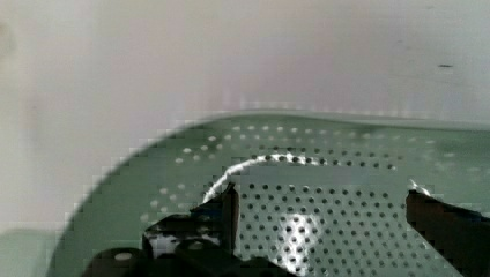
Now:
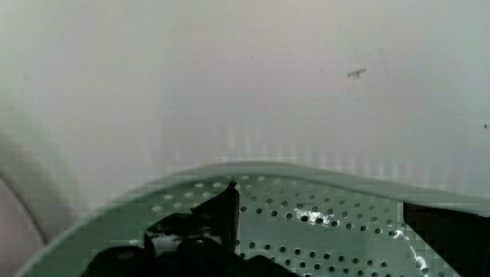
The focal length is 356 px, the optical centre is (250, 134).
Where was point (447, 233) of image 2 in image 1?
on the gripper
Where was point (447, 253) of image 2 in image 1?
on the gripper
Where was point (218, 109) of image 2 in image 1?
out of view
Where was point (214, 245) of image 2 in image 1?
on the gripper
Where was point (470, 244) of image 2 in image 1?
on the gripper
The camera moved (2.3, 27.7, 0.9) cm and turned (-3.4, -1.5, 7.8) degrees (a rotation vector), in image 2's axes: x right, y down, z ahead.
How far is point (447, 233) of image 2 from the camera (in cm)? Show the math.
Same point in image 1: it moves with the camera, so can't triangulate
Depth ≈ 13.8 cm
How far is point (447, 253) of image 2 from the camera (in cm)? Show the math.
Same point in image 1: it moves with the camera, so can't triangulate
Depth ≈ 13.8 cm
